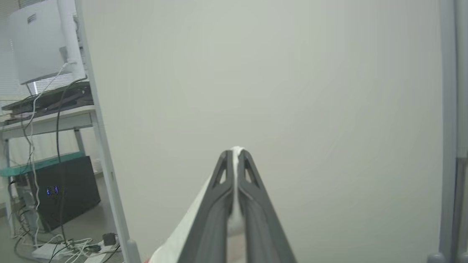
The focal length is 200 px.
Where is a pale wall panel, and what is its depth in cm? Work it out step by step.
Position in the image: (287, 103)
Opposite edges: (109, 145), (441, 145)
Size in the image = 441 - 109 = 332 px
Physical size ≈ 95.1 cm
Depth = focal length × physical size / size in the image = 200 × 95.1 / 332 = 57.3 cm
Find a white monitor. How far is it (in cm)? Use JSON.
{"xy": [36, 41], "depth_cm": 79.5}
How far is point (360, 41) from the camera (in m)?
0.458
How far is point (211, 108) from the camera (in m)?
0.575
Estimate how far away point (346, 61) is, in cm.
47.4
